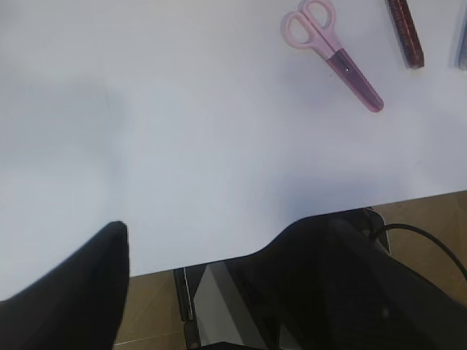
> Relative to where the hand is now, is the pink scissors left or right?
right
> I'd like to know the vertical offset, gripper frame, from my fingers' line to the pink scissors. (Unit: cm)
up 3.0
